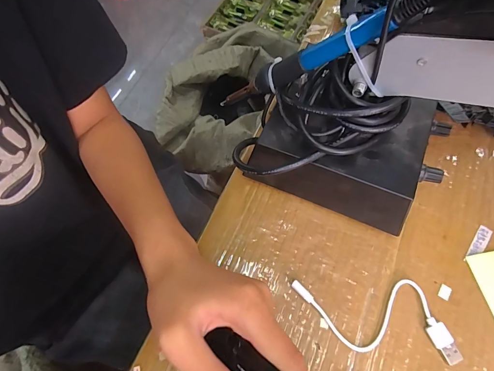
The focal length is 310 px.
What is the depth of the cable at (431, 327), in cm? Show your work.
Endpoints: (291, 282), (462, 360)
Actual size ≈ 14.1 cm
Size in pixels = sqrt((462 - 291)^2 + (360 - 282)^2) = 188 px
Depth = focal length * actual size / size in pixels = 310 * 14.1 / 188 = 23.2 cm
